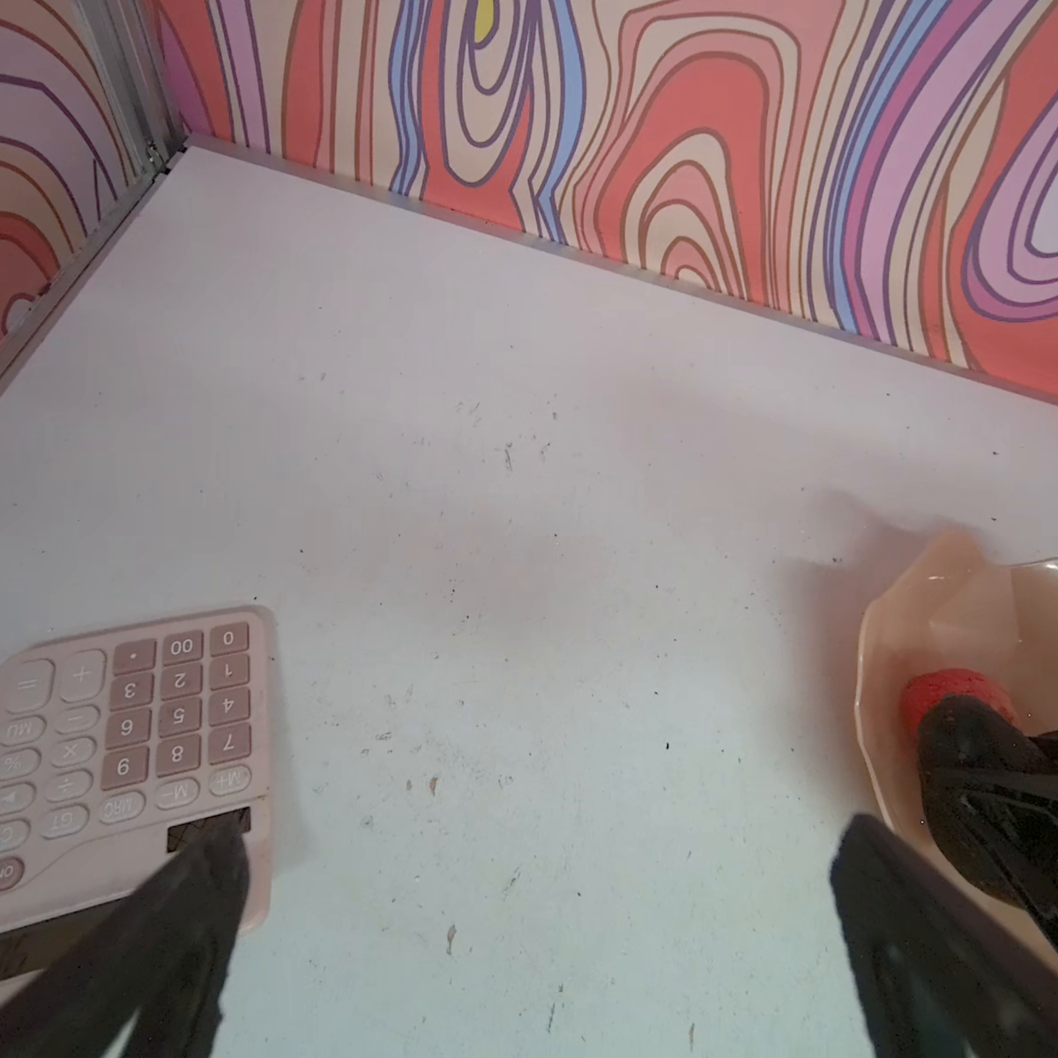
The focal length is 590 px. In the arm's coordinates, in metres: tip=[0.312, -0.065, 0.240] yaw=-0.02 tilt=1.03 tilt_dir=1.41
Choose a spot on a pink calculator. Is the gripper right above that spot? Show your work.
Pink calculator: pixel (128, 733)
Going straight down, the gripper lands at: (428, 892)
Offset right in the image ~ -0.144 m
Offset up in the image ~ 0.060 m
Image right, in the arm's axes = (cos(yaw), sin(yaw)) = (cos(-0.02), sin(-0.02)) = (1.000, -0.020)
Image up, in the arm's axes = (-sin(yaw), cos(yaw)) = (0.020, 1.000)
Move = offset right * image right + offset up * image up = -0.144 * (1.000, -0.020) + 0.060 * (0.020, 1.000) = (-0.143, 0.063) m
Target = tip + move = (0.312, -0.065) + (-0.143, 0.063) = (0.169, -0.002) m
Distance to move = sqrt((-0.143)**2 + 0.063**2) = 0.156 m
Lined up (within 0.02 m)? 0.156 >= 0.02, so no
